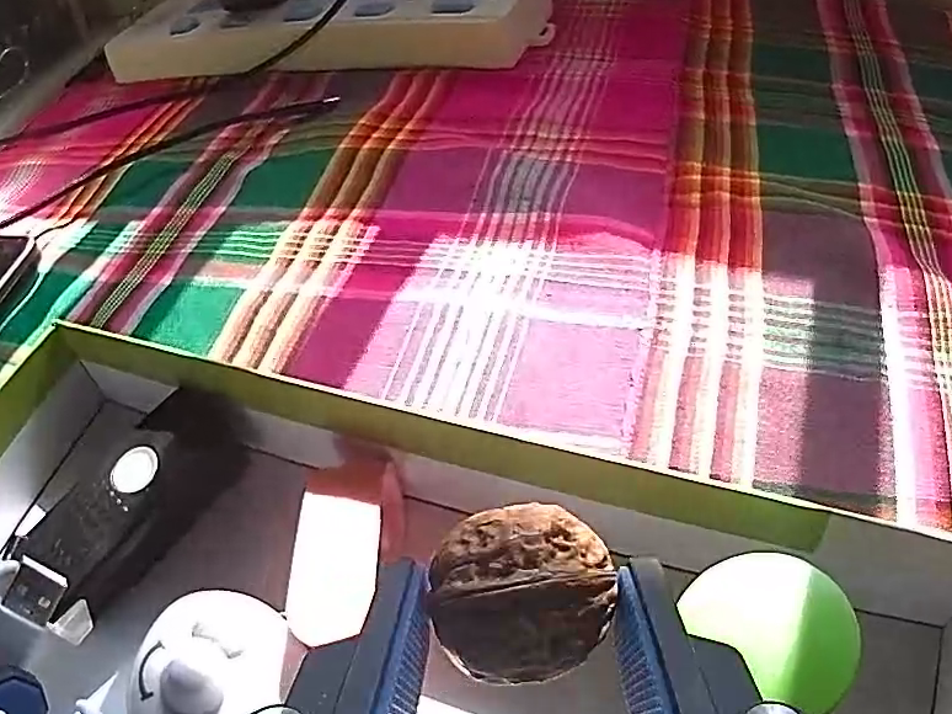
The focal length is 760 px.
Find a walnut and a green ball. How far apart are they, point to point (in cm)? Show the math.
Walnut: at (520, 612), depth ≈ 11.0 cm
Green ball: at (773, 630), depth ≈ 11.7 cm
Difference across the image ≈ 4.3 cm
Depth difference = 11.7 - 11.0 = 0.7 cm
Straight-line distance = √(difference across the image² + depth difference²) = √(4.3² + 0.7²) = 4.4 cm
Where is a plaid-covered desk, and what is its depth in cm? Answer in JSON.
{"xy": [643, 206], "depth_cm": 24.1}
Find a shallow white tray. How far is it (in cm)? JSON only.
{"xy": [914, 550], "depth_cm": 12.2}
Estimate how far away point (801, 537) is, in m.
0.131
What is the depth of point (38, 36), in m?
0.427
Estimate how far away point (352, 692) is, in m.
0.085
